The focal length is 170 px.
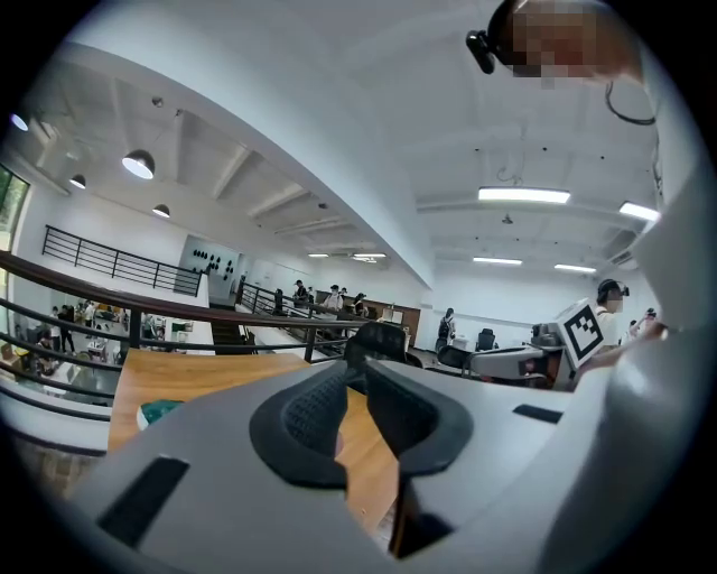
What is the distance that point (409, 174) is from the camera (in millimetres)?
2771

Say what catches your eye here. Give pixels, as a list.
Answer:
- green pack (156,413)

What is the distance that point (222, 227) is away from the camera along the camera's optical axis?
465.9cm

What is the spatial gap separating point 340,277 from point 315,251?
150.3cm

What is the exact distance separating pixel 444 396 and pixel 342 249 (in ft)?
21.693

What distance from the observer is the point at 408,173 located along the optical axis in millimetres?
2752

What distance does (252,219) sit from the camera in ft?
17.825

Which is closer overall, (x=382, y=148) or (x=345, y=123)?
(x=345, y=123)

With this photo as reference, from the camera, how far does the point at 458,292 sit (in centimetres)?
517.4

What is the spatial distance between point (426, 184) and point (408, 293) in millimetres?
3822

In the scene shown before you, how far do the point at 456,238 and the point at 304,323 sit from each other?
466.0 centimetres

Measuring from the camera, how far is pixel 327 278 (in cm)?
687.9

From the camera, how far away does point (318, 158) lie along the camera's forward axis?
1.299m

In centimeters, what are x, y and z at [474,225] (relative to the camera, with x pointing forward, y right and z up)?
(352.6, 288.5, 134.0)

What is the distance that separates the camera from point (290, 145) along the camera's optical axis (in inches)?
41.47

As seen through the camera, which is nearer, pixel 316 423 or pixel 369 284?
pixel 316 423

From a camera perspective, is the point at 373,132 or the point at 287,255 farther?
the point at 287,255

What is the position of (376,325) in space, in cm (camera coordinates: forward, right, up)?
(104.2, 13.1, -28.5)
